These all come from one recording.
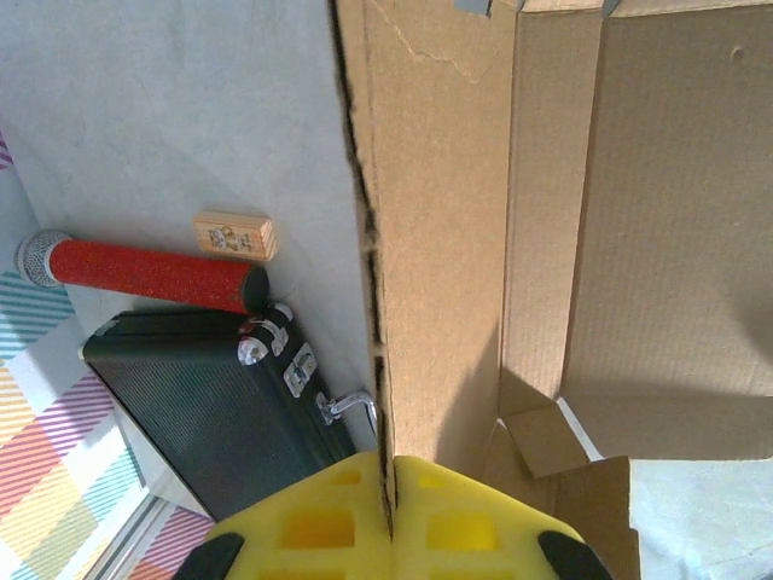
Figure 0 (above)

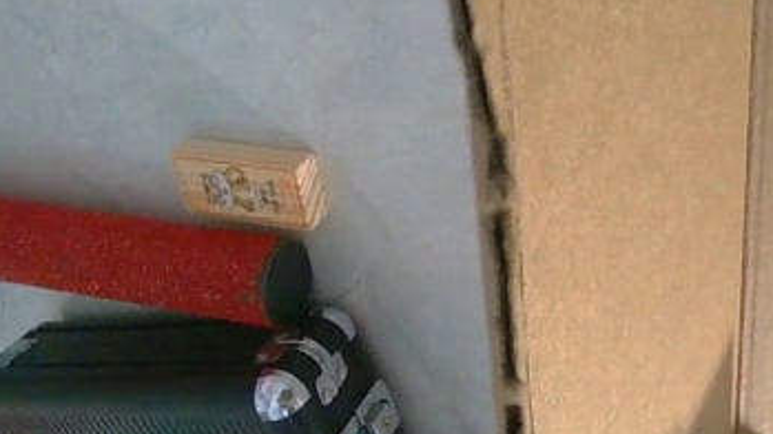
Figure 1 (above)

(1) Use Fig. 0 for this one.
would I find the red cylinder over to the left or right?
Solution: Left.
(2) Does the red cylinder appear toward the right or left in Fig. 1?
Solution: Left.
